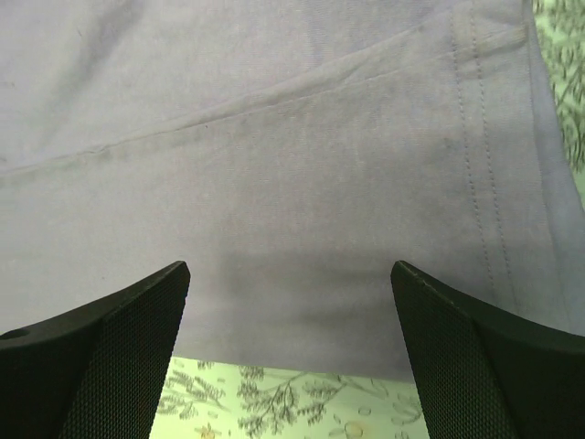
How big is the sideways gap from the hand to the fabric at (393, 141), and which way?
Right 4.1 cm
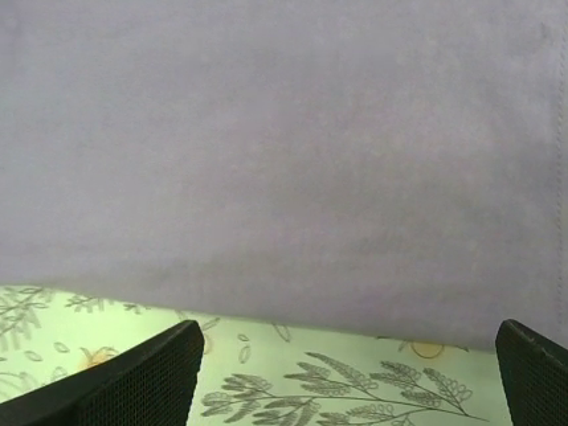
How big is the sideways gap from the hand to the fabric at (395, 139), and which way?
Right 1.5 cm
